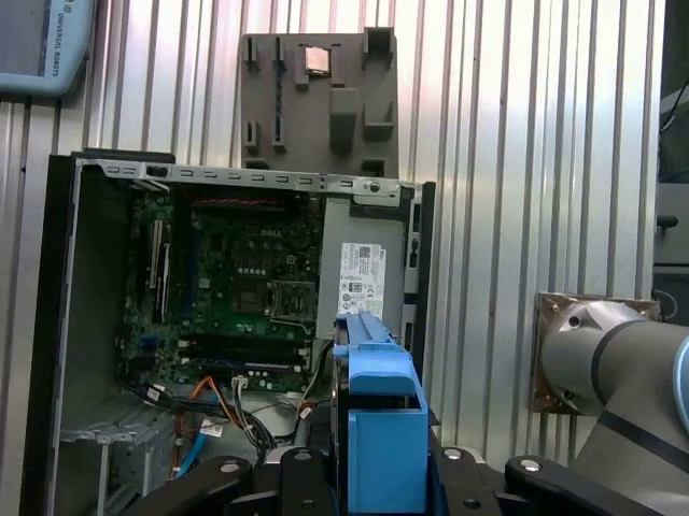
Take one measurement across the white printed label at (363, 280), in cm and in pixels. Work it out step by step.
Actual size ≈ 4.1 cm
Edge pixels: (340, 279), (383, 281)
Apparent size = √((383 − 340)² + (281 − 279)²) = 43 px
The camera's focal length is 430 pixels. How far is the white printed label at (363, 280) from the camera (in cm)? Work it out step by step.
Depth = focal length × actual size ÷ apparent size = 430 × 4.1 ÷ 43 = 41.0 cm
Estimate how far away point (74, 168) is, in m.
0.40
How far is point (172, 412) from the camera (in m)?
0.49
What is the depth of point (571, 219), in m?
0.58
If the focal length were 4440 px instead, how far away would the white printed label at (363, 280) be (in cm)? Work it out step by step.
Depth = focal length × actual size ÷ apparent size = 4440 × 4.1 ÷ 43 = 423.3 cm
